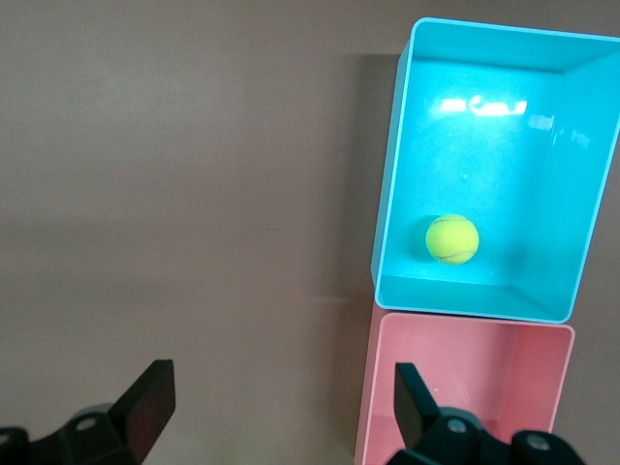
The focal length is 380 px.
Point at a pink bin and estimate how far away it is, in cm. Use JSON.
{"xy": [494, 368], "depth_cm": 57.2}
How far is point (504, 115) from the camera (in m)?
0.50
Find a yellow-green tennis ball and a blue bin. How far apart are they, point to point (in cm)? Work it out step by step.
Yellow-green tennis ball: at (452, 239), depth: about 47.4 cm
Blue bin: at (507, 111), depth: about 50.0 cm
Offset in the image plane: about 19.1 cm
Depth offset = 50.0 - 47.4 = 2.6 cm
Distance = sqrt(offset in the image plane^2 + depth offset^2) = sqrt(19.1^2 + 2.6^2) = 19.3 cm
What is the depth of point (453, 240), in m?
0.47
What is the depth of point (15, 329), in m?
0.56
